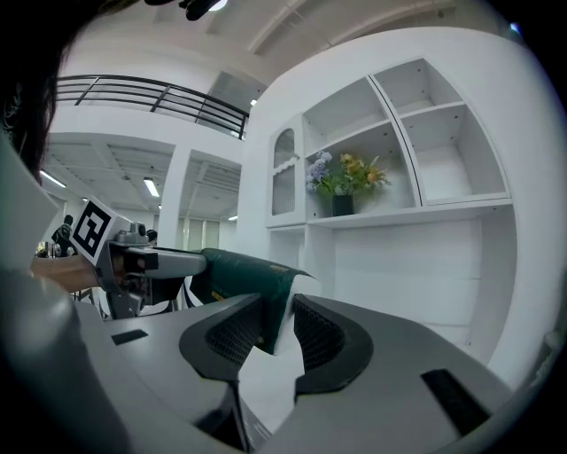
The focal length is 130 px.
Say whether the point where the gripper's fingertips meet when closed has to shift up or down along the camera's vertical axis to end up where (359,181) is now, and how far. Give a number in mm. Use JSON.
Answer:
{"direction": "up", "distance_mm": 241}

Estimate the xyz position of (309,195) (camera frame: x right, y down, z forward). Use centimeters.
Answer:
(12.1, -14.0, 58.1)

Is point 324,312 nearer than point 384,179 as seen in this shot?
Yes

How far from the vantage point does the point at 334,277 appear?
0.670 meters

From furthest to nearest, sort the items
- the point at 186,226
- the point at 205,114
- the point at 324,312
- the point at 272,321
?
the point at 186,226 > the point at 205,114 > the point at 272,321 > the point at 324,312

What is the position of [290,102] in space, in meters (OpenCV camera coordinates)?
(0.083, -1.353, 1.142)

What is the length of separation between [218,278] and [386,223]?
0.574 meters

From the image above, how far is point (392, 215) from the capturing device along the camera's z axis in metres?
0.324

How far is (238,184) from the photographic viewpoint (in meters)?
2.652

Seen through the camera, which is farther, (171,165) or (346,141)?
(171,165)

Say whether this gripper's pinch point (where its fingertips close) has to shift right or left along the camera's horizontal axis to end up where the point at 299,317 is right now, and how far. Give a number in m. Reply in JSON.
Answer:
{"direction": "right", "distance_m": 0.021}

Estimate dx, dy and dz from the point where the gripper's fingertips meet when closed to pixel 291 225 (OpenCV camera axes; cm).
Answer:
(4.7, -5.9, 51.6)

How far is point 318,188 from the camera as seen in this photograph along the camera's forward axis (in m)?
0.561

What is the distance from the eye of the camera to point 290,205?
0.638 metres

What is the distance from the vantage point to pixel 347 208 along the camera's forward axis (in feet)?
1.785

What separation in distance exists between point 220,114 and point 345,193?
2.803 metres

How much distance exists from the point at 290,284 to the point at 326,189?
53.8 centimetres

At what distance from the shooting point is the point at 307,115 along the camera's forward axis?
63.6 centimetres

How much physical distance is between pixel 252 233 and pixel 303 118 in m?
1.113

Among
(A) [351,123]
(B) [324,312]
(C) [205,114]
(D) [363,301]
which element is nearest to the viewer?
(B) [324,312]

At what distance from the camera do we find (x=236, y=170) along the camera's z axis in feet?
6.760

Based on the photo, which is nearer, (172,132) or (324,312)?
(324,312)

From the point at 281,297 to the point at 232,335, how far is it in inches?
1.84

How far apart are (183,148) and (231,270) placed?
6.657ft

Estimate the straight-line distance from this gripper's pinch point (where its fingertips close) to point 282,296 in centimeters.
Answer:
0.9

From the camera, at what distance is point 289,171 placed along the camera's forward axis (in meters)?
0.663

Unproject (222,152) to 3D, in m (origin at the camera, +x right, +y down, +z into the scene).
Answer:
(-0.860, -1.079, 1.689)
